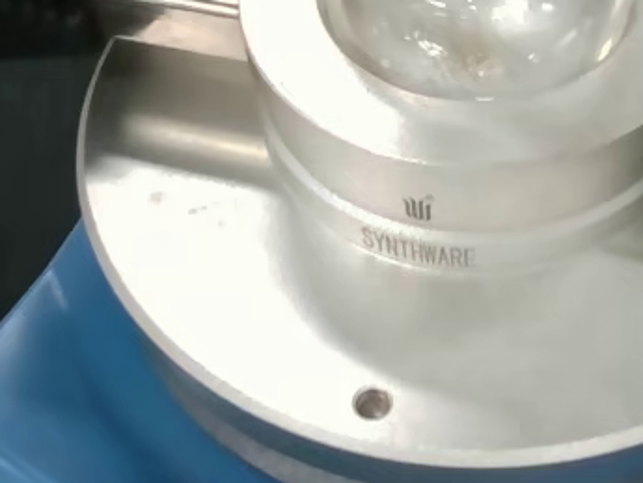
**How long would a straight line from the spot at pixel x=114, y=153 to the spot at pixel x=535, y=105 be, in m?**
Approx. 0.08 m

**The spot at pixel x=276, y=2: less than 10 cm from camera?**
No

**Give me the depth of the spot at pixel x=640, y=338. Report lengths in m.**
Approx. 0.18 m

